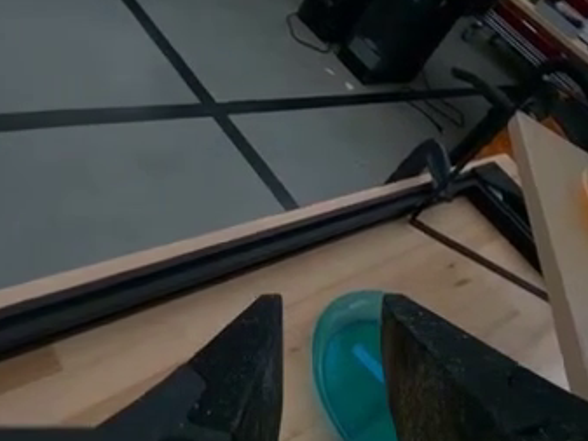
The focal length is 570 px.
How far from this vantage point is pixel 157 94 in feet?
6.388

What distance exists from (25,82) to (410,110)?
5.958ft

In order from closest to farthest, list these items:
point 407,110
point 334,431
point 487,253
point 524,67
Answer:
point 334,431 → point 487,253 → point 407,110 → point 524,67

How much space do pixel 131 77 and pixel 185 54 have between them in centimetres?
33.5

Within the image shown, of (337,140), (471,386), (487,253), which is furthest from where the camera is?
(337,140)

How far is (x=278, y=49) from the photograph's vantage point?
103.03 inches

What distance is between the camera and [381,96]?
109.63 inches

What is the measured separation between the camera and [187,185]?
1.705m

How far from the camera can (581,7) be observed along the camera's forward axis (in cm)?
278.1

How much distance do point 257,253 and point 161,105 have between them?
1.620 m

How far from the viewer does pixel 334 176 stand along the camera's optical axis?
2.105 m

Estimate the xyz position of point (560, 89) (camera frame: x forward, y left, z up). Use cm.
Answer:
(235.9, -111.1, 54.4)

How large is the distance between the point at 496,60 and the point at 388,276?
3.747 meters

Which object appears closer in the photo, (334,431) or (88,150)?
(334,431)

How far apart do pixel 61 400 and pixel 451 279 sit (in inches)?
14.28

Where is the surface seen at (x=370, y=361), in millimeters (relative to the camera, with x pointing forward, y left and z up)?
(406, -55, -102)

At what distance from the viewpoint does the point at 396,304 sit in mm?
103

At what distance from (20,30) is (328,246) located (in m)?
1.750

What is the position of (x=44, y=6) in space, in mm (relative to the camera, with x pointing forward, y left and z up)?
(1981, 880, 757)

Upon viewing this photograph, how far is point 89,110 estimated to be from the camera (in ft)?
5.656

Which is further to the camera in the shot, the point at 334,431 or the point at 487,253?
the point at 487,253

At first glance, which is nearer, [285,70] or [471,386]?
[471,386]

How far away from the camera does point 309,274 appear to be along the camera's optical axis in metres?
0.440
